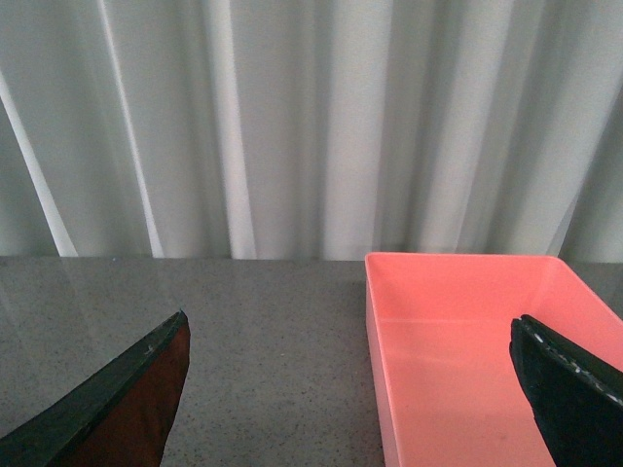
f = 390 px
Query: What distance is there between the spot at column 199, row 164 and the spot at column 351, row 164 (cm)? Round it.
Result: 25 centimeters
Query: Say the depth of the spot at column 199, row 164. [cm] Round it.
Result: 63 centimeters
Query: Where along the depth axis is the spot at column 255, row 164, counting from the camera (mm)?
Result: 588 millimeters
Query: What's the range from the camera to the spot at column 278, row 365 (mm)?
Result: 473 millimeters
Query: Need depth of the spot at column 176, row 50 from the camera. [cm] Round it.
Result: 53 centimeters
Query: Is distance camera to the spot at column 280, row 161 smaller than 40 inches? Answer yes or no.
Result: Yes
